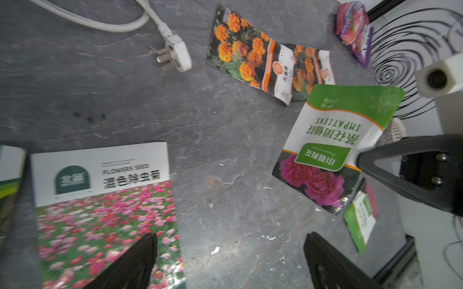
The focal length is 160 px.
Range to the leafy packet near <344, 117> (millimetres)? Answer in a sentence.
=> It's about 194 mm away.
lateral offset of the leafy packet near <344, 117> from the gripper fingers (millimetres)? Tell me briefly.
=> Just about 138 mm to the right.
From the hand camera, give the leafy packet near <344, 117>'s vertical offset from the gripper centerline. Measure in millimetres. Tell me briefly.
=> Should be 29 mm up.
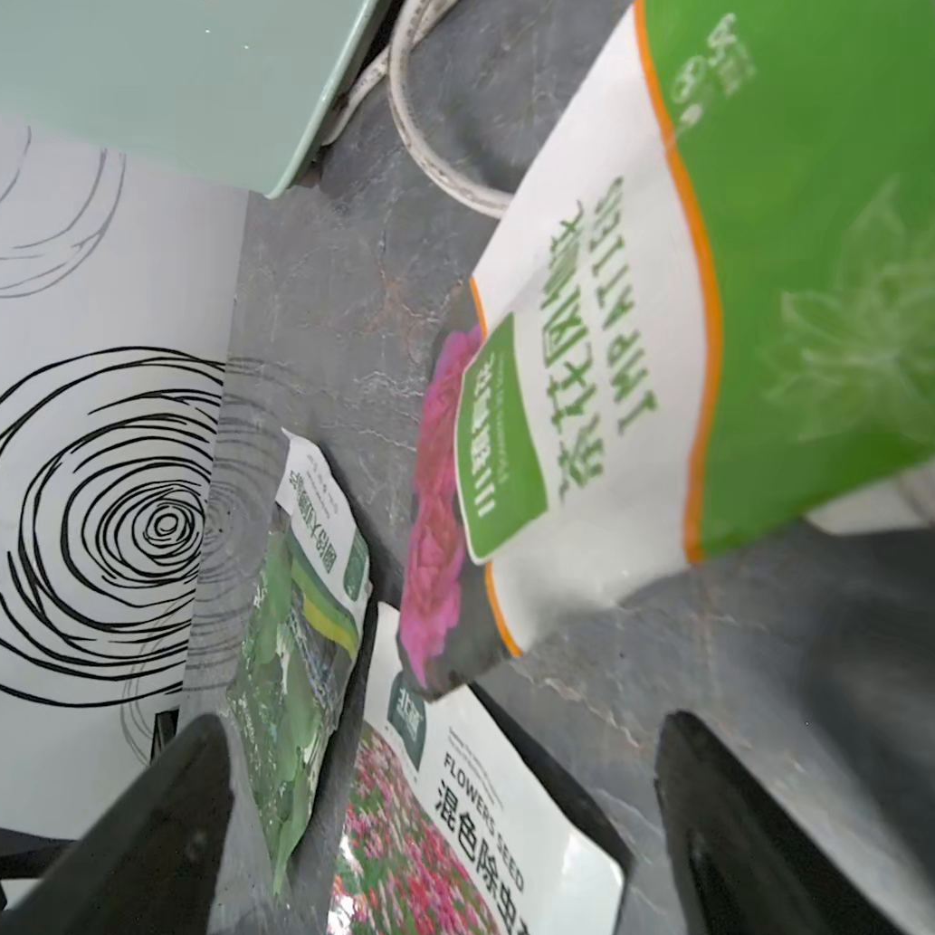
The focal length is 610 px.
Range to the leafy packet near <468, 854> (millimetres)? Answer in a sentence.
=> It's about 168 mm away.
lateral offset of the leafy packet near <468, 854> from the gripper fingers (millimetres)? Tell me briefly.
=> Just about 5 mm to the right.
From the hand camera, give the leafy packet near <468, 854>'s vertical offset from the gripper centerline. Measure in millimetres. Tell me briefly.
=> Should be 93 mm down.
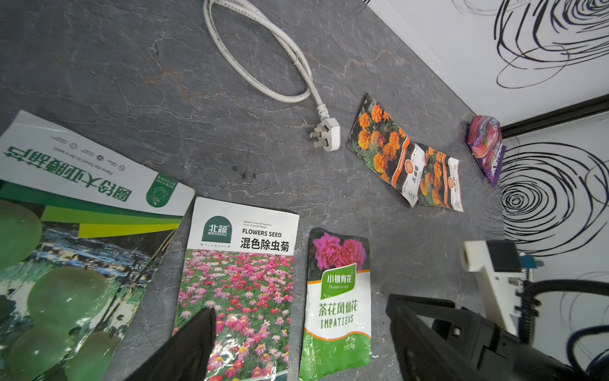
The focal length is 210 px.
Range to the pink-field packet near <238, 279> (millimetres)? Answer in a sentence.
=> It's about 202 mm away.
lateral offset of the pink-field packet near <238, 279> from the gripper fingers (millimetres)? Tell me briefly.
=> Just about 61 mm to the left.
